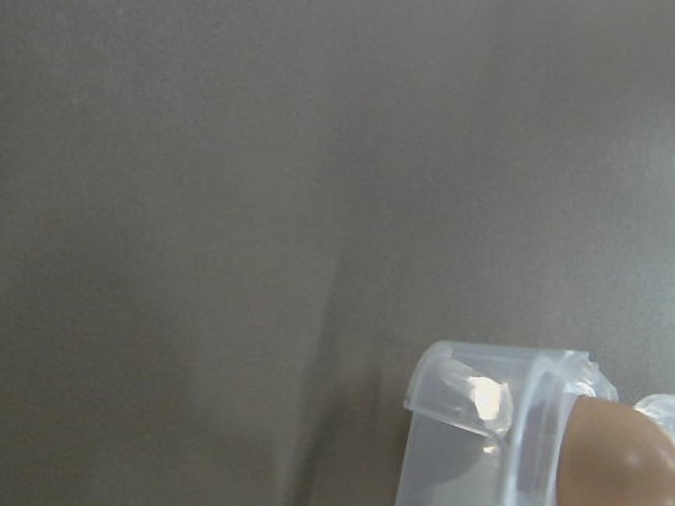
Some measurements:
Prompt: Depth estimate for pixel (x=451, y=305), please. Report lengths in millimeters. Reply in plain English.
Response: Pixel (x=451, y=305) sits 229mm from the camera.

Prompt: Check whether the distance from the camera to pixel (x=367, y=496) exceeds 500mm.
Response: No.

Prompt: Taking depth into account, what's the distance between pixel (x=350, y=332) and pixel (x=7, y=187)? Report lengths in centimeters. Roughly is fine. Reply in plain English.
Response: The 3D distance between pixel (x=350, y=332) and pixel (x=7, y=187) comes to 10cm.

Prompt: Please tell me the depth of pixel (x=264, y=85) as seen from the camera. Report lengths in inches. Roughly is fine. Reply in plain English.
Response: Relative to the camera, pixel (x=264, y=85) sits at a depth of 7in.

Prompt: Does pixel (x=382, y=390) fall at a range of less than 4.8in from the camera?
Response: No.

